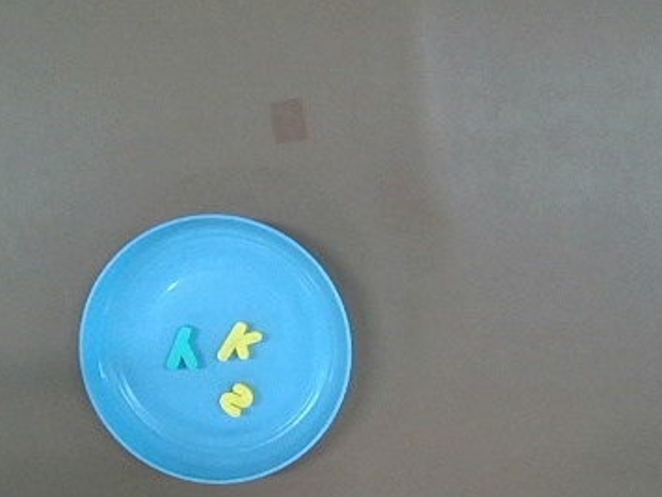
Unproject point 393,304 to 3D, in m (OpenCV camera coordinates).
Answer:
(0.047, 0.043, 0.541)

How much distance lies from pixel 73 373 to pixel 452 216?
311 mm

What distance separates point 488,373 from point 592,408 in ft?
0.281

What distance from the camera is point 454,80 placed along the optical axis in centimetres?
53.7

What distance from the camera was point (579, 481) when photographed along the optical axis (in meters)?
0.538

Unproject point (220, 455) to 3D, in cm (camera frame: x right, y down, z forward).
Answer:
(-8.3, 15.5, 53.2)

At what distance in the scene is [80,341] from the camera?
518 millimetres

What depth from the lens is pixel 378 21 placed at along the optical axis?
53.8 centimetres

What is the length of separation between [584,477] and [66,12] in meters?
0.520

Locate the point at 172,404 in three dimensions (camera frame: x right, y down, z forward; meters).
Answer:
(-0.120, 0.118, 0.538)

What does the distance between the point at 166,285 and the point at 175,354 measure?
5.2 cm

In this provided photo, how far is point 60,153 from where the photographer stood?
1.790 ft

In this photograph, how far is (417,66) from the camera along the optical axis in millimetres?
538

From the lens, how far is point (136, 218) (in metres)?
0.545

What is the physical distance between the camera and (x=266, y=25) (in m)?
0.540

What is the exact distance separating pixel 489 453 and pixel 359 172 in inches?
9.27

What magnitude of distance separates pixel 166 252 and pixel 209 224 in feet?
0.129

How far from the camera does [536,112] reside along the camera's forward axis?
1.759 ft
